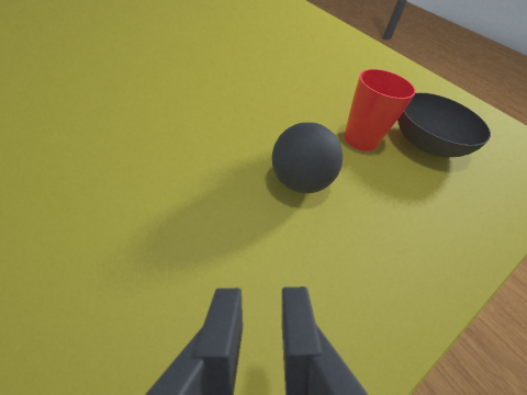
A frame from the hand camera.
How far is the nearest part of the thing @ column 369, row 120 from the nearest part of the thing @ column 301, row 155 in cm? Approx. 6.1 cm.
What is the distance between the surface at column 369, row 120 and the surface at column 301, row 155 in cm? Approx. 12.0 cm.
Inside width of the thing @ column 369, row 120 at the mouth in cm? Approx. 5.8 cm.
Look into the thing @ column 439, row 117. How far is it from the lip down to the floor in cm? Approx. 3.6 cm.
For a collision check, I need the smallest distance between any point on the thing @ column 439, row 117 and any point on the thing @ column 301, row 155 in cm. Approx. 11.7 cm.
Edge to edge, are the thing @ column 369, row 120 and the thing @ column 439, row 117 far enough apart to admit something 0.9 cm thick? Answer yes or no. Yes.
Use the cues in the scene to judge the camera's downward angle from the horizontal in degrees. Approx. 49 degrees.
